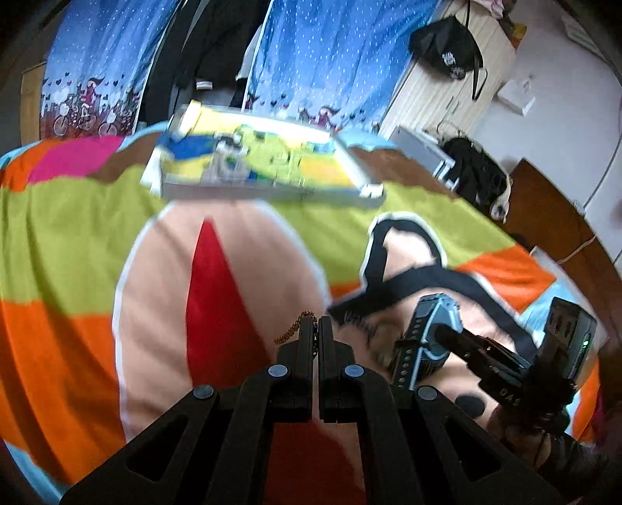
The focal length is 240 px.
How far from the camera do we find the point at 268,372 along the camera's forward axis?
0.076 meters

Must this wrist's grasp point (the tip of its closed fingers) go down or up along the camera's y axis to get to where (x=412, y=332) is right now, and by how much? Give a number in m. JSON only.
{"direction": "down", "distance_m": 0.022}

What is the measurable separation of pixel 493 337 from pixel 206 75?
1.274 meters

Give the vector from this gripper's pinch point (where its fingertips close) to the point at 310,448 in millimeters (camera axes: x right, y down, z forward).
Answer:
(-2, 150, 52)

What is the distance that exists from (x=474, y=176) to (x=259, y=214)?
1.013m

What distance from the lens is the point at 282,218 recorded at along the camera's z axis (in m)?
0.315

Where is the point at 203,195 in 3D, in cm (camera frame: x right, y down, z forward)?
(-13.0, -8.0, 25.8)

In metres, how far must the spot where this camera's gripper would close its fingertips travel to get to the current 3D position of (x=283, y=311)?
0.168

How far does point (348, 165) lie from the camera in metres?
0.469

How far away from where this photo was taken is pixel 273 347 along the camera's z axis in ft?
0.889

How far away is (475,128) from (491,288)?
1382 millimetres

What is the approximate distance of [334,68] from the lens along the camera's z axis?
75.3 centimetres

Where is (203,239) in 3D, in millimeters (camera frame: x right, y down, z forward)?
(-128, -27, 258)

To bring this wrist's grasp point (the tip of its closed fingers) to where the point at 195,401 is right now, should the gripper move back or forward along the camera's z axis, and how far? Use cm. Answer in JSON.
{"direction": "back", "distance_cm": 7.1}

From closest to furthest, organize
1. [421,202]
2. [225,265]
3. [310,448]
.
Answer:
[310,448] < [225,265] < [421,202]

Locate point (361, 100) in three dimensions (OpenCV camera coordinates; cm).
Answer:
(21.3, -70.3, 85.1)

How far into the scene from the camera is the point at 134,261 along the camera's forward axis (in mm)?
202

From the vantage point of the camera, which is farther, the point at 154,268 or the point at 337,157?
the point at 337,157

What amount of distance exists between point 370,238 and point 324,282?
106mm

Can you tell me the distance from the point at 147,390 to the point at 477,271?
0.630 metres

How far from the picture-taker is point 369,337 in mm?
326

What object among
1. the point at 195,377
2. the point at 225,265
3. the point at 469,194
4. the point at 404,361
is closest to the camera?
the point at 404,361

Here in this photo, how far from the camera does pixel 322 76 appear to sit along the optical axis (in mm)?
777

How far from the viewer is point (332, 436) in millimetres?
200

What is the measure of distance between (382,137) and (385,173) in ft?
0.743

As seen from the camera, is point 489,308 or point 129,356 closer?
point 129,356
